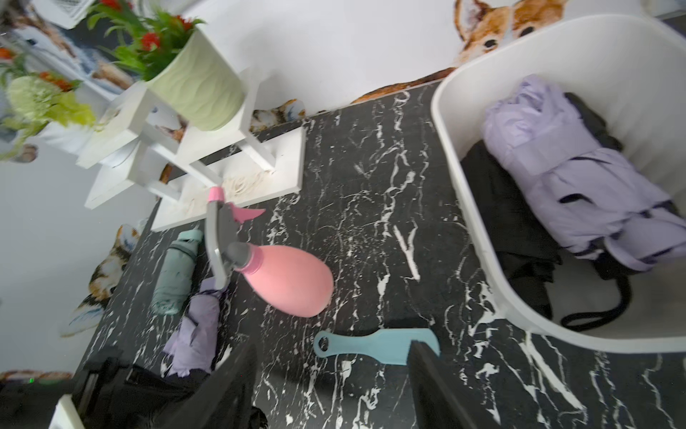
In terms of the image's left and right, which way does the pink spray bottle at (289, 277) go to reach the white storage box at (615, 58)?

right

In the image, does the pink spray bottle at (289, 277) appear up or down from the white storage box at (615, 58)?

down

Would the fingertips stop short of the white storage box at (615, 58) with the gripper advancing 300 mm? True or false?

false

